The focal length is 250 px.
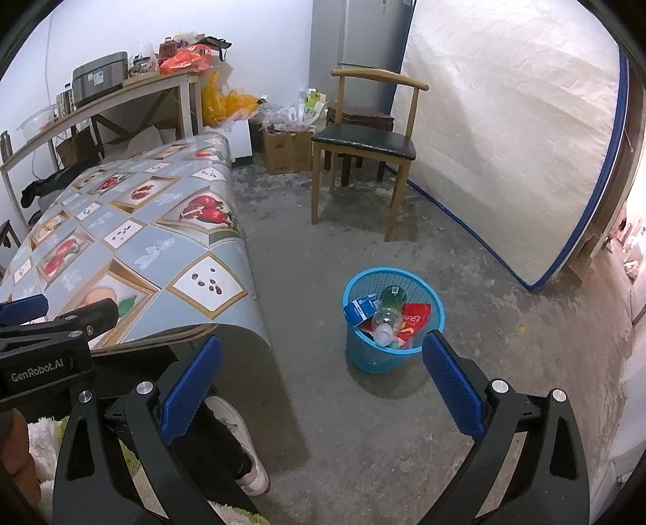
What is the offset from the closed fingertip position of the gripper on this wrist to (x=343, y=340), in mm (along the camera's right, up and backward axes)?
(70, -186, -597)

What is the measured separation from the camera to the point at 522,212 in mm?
873

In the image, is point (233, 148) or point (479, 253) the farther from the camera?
point (233, 148)

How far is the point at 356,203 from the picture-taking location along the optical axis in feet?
4.296

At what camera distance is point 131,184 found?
0.415 metres

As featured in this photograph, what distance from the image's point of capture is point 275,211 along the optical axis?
1210mm

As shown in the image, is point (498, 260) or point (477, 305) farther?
point (498, 260)

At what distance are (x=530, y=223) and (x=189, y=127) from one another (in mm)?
1534

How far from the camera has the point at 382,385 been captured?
623 mm

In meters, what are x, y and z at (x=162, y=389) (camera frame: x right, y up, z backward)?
(-0.055, -0.043, -0.066)

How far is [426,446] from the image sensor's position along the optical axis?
0.485m

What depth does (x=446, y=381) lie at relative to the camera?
83 mm

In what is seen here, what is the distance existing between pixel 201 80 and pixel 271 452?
6.785ft

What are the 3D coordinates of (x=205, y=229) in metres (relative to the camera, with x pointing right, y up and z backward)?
(-0.143, 0.046, -0.287)

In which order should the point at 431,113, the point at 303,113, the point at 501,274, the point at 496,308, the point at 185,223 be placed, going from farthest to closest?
the point at 303,113, the point at 431,113, the point at 501,274, the point at 496,308, the point at 185,223

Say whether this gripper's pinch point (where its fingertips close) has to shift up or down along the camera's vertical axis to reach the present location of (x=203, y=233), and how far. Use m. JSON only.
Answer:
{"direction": "up", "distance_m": 0.077}

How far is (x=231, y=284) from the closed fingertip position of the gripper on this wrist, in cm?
14.5

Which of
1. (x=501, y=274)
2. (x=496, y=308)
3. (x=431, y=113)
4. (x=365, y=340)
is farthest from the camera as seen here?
(x=431, y=113)

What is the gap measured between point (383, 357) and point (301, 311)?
351mm

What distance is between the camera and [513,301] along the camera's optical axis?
2.811ft

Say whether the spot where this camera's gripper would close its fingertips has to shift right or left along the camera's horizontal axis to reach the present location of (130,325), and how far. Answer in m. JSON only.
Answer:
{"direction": "left", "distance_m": 0.181}

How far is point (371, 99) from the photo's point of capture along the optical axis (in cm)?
151.4

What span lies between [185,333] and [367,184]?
1479 mm

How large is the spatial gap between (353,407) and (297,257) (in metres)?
0.596

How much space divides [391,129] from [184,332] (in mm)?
1479

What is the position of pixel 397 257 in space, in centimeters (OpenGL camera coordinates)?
(32.5, 4.0, -101.5)

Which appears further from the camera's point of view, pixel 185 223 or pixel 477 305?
pixel 477 305
